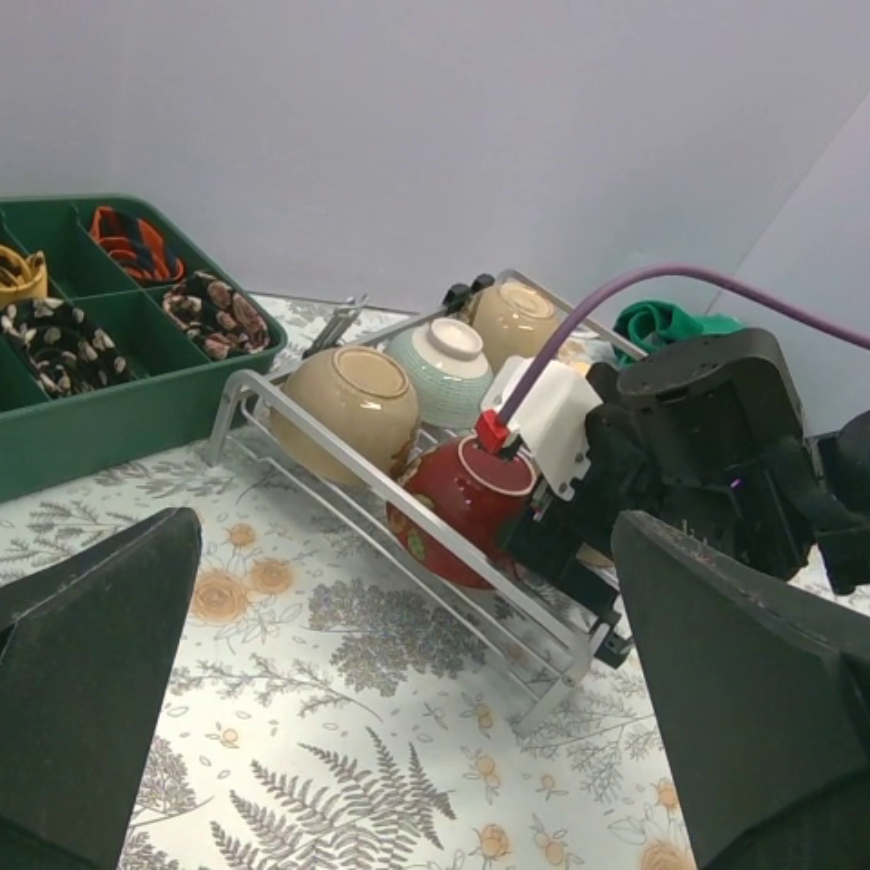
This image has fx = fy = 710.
[request] What is the fingertip distance to the beige bowl at (356, 390)? Measure in meters.
[reply] 0.36 metres.
[request] How far ahead, along the approach direction, is the red bowl at (475, 490) from the gripper fingers? Measure in meters.
[reply] 0.19 metres.
[request] how much do we shift the wrist sideways to center the fingers on the red bowl at (475, 490)
Measure in meters.
[reply] Right: 0.04 metres.
